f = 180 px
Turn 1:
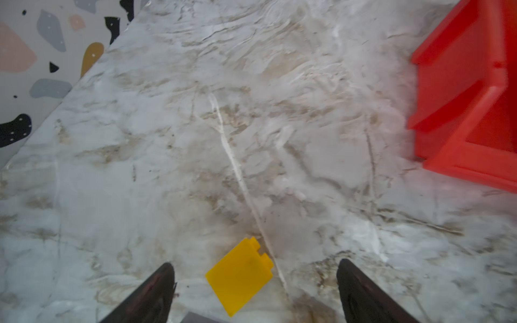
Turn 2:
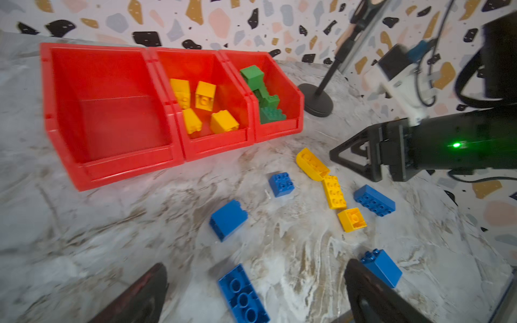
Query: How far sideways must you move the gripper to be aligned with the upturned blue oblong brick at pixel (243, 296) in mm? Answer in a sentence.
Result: The arm's lateral step to align the jaws with the upturned blue oblong brick at pixel (243, 296) is 12 millimeters left.
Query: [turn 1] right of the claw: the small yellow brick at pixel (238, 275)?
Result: nope
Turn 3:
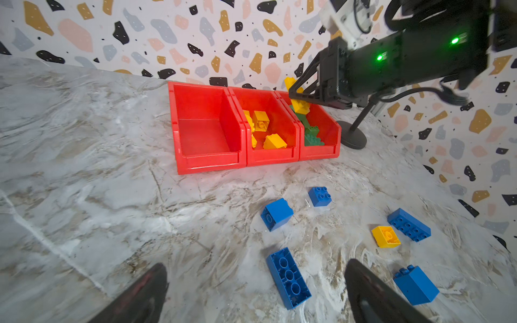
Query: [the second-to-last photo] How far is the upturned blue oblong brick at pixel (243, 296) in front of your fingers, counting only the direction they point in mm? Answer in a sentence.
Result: Measured along the approach axis, the fingertips are short of the upturned blue oblong brick at pixel (243, 296) by 63 millimeters.
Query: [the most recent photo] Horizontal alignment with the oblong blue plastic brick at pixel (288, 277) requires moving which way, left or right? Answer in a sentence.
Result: Relative to the gripper, the oblong blue plastic brick at pixel (288, 277) is on the right.
